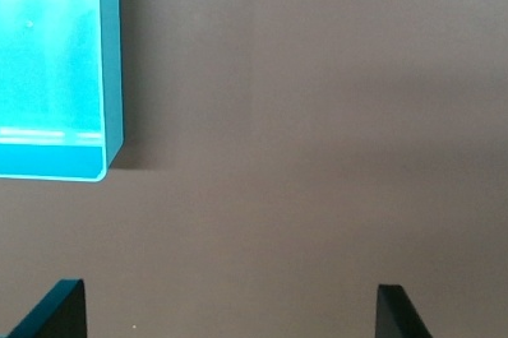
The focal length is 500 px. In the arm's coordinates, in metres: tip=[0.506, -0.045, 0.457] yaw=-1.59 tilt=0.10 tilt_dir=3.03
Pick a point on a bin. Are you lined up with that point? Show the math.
Bin: at (112, 18)
Spot straight below the gripper: (258, 108)
Gap right in the image ≈ -0.157 m
Gap up in the image ≈ 0.111 m
Image right, in the arm's axes = (cos(yaw), sin(yaw)) = (cos(-1.59), sin(-1.59)) = (-0.019, -1.000)
Image up, in the arm's axes = (-sin(yaw), cos(yaw)) = (1.000, -0.019)
Move = gap right × image right + gap up × image up = -0.157 × (-0.019, -1.000) + 0.111 × (1.000, -0.019) = (0.114, 0.155) m
New position = tip + move = (0.506, -0.045) + (0.114, 0.155) = (0.620, 0.110) m
Length of the move = √(0.114² + 0.155²) = 0.192 m
Lined up (within 0.02 m)? 0.192 ≥ 0.02, so no
